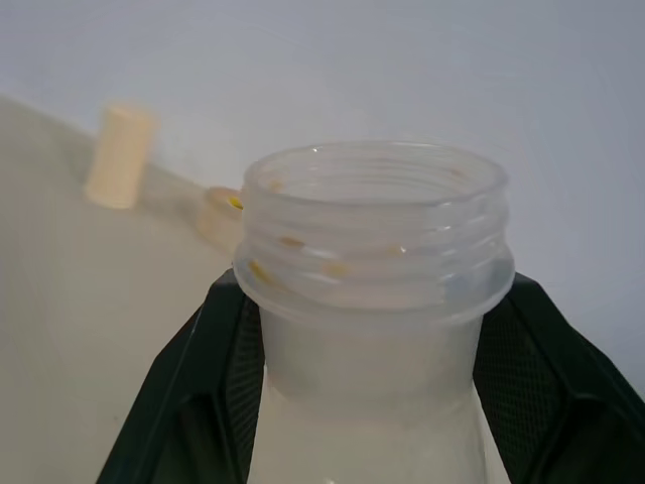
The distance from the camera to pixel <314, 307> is 68 millimeters.
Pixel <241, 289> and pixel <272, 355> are 14 millimeters apart.
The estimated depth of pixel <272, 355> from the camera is 76 millimeters.
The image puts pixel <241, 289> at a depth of 72 millimeters.
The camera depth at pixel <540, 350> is 63 millimeters.
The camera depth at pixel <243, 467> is 70 millimeters.
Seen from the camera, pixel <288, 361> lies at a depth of 74 millimeters.
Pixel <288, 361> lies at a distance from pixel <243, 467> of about 20 millimeters.
